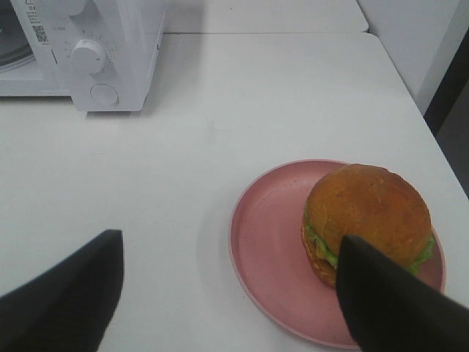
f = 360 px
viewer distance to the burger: 28 cm.
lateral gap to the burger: 10 cm right.
